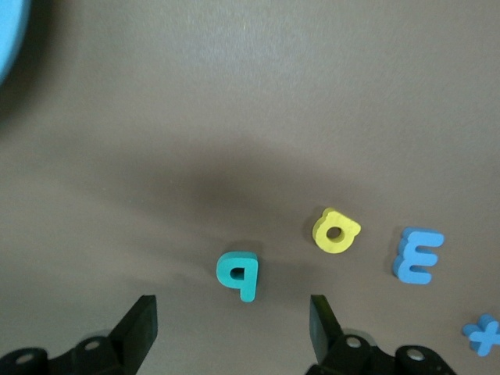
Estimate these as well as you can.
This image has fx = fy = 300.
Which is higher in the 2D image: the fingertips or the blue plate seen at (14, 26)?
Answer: the blue plate seen at (14, 26)
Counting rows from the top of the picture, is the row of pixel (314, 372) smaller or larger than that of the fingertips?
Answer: larger
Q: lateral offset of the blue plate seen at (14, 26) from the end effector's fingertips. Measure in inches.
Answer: left 3.4
